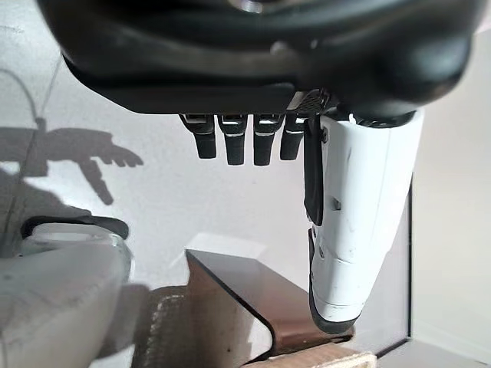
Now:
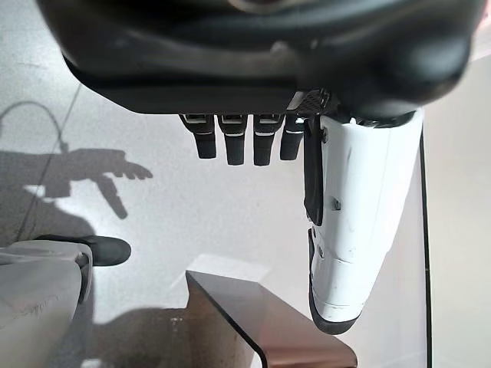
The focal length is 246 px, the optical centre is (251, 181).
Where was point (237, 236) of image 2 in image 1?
[234, 214]
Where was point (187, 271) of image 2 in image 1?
[187, 250]
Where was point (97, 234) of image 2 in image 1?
[91, 214]
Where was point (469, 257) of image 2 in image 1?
[451, 230]
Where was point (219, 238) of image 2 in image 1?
[216, 217]
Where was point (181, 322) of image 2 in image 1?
[183, 298]
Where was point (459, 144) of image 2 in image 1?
[447, 122]
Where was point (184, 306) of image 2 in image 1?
[185, 283]
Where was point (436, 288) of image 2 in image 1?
[419, 259]
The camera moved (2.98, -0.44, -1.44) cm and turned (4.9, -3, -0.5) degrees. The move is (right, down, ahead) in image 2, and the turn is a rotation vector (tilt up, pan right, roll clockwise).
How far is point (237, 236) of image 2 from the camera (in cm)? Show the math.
Same point in image 1: (234, 214)
Lens distortion: small
Without the rotation = (234, 214) rotated by (-4.9, 3, 0.5) degrees = (246, 236)
Shift in x = 246 - 237 = 9 px, too small to triangulate
Depth: about 75.6 cm
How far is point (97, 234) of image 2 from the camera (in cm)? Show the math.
Same point in image 1: (91, 214)
Lens distortion: small
Without the rotation = (91, 214) rotated by (-4.9, 3, 0.5) degrees = (106, 233)
Shift in x = 106 - 97 = 9 px, too small to triangulate
Depth: about 53.6 cm
